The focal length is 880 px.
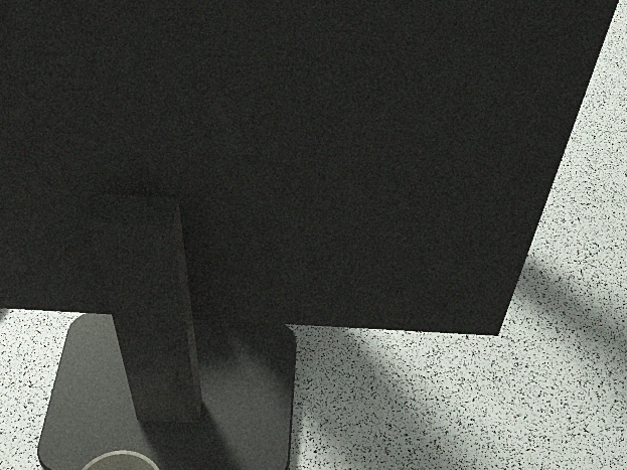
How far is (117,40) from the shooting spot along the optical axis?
0.49 meters

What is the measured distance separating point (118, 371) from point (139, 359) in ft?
0.39

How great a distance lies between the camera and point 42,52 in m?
0.50

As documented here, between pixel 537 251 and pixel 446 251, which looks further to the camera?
pixel 537 251

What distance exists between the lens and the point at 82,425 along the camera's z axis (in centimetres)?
77.3

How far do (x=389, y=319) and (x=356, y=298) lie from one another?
0.04 meters

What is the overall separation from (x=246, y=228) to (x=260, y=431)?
9.53 inches

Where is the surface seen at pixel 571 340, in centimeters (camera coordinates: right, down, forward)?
(25.0, 10.3, 86.3)

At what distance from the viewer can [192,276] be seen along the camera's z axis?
65.6 cm

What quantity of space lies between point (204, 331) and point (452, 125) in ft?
1.30

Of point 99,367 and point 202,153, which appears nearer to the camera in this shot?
point 202,153

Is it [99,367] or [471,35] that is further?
[99,367]

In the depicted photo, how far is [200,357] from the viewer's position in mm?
822

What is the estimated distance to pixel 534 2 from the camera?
0.46 meters

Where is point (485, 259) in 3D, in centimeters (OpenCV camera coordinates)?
(12.2, 1.7, 62.7)

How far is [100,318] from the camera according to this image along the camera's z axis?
84.6 centimetres

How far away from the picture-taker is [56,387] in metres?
0.80
